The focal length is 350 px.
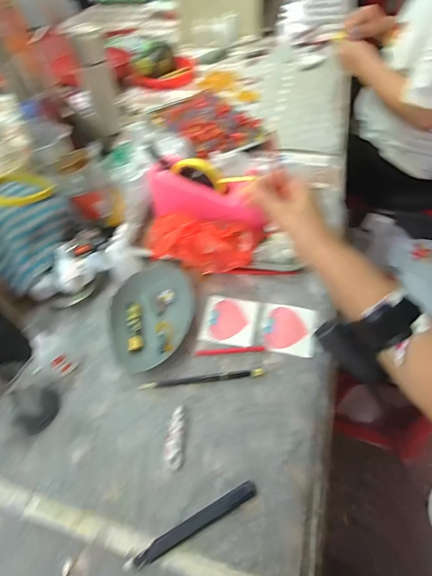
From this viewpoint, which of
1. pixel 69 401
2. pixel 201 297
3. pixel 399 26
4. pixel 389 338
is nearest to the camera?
pixel 389 338

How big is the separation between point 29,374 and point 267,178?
40.7 centimetres

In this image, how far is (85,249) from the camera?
21.42 inches

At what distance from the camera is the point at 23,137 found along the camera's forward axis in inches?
24.10

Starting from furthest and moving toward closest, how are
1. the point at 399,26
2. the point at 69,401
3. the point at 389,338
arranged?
the point at 399,26
the point at 69,401
the point at 389,338

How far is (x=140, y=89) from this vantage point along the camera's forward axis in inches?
38.39

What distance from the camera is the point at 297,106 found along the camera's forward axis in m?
0.860

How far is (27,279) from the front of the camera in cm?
51.2

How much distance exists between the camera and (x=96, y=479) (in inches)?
16.05

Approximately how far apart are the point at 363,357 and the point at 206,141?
1.849ft

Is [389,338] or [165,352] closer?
[389,338]

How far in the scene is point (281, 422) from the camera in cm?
42.2

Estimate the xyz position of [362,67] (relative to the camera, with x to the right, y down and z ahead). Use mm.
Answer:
(366, -551, 843)

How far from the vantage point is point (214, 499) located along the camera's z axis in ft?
1.272

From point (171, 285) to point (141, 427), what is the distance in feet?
0.661

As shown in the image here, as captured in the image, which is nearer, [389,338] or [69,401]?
[389,338]

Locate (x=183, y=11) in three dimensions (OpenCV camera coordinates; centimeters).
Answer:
(-10.9, -93.7, 111.0)

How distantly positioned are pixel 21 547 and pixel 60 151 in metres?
0.594

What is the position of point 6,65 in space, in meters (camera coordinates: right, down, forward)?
(-0.351, -0.373, 0.547)

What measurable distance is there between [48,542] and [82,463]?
75 mm

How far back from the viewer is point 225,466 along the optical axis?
1.334 ft

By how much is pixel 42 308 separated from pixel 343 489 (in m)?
0.918

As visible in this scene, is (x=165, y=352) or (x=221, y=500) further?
(x=165, y=352)
